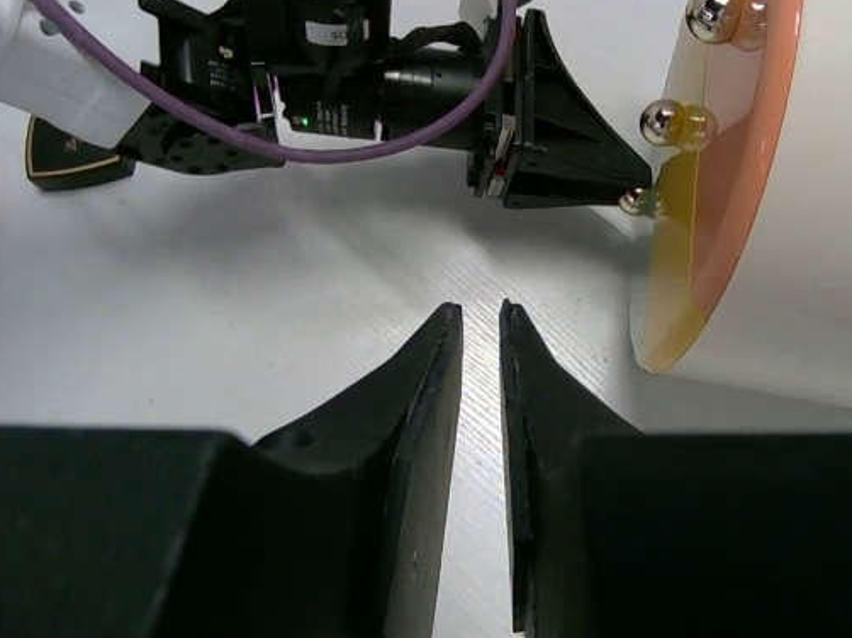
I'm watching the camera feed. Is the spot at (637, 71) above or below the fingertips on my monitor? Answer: Above
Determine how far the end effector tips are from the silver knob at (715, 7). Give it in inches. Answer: Approx. 6 in
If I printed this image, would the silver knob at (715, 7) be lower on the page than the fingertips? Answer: No
